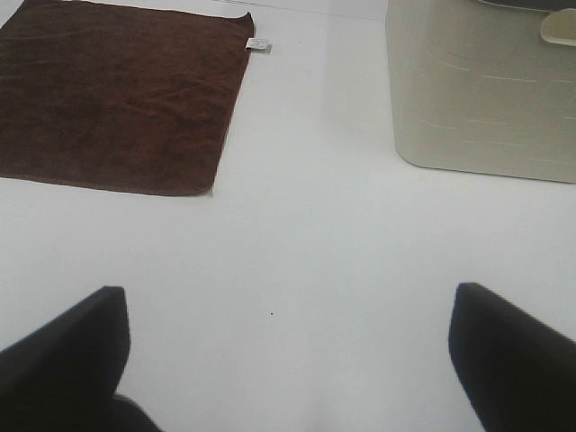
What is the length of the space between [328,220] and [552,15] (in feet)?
0.80

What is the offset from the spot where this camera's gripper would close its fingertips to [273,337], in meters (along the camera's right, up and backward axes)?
(-0.012, -0.080, -0.244)

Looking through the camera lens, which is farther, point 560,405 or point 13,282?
point 13,282

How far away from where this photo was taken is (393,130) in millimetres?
528

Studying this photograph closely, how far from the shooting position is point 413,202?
0.46m

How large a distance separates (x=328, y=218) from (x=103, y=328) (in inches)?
13.71

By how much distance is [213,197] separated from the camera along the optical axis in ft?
1.48

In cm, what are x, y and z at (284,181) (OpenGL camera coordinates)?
(-0.4, 2.0, -47.0)

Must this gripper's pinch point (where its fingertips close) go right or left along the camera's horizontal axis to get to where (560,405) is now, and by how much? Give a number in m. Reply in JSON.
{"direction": "right", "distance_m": 0.046}

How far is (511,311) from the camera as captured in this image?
101mm

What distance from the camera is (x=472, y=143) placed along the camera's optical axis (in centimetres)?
44.8

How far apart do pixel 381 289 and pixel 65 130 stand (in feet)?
1.23

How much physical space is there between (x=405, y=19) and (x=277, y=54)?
0.620ft

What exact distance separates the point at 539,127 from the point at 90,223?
42.6 centimetres

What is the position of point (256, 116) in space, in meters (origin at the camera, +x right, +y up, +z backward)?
(-0.038, 0.099, -0.531)

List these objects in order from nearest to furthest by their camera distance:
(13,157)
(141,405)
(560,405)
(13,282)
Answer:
(560,405) < (141,405) < (13,282) < (13,157)

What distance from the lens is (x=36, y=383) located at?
0.08 m

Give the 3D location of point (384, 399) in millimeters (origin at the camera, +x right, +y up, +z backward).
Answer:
(72, -148, -339)

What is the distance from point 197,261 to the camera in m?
0.41

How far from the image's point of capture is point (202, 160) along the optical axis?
48.1 cm

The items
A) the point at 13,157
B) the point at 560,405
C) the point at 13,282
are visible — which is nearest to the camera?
the point at 560,405

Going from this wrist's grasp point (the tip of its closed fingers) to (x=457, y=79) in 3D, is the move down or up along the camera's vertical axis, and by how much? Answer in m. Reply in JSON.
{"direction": "up", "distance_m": 0.135}

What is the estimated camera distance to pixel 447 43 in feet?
1.21

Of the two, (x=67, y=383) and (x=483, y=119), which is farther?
(x=483, y=119)

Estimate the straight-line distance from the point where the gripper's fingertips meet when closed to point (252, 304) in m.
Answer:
0.27

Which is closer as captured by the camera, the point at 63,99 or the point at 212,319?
the point at 212,319

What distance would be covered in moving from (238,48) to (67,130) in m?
0.25
